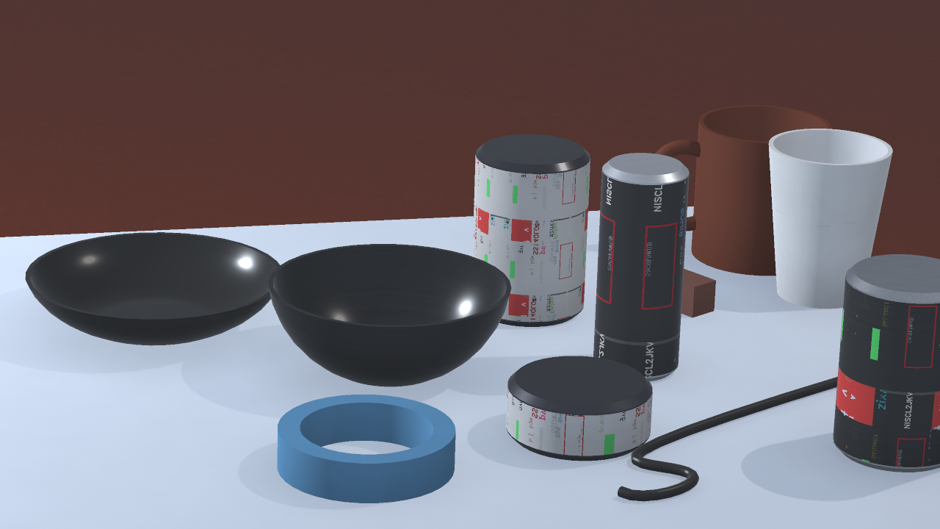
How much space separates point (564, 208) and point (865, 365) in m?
0.272

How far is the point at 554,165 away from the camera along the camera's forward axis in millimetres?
1852

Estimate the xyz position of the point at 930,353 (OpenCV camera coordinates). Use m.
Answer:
(0.261, 0.051, 1.654)

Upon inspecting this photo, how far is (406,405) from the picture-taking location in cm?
169.1

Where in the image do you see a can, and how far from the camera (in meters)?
(534, 223), 1.859 meters

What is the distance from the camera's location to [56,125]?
495.3 cm

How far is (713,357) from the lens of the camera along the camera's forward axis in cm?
184.6

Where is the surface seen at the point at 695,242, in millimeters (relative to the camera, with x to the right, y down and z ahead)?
(156, -16, 2023)

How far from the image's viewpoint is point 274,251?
2011 millimetres

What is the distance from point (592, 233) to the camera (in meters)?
2.067

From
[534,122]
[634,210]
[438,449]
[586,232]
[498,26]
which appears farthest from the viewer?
[498,26]

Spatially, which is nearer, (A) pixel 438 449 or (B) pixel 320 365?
(A) pixel 438 449

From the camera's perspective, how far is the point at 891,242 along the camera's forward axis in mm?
4501

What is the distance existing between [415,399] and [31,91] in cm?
347.6

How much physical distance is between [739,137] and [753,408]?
34.4 cm

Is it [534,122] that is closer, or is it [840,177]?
[840,177]

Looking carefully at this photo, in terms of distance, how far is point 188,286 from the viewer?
1.916 meters

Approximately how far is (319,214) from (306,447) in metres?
2.928
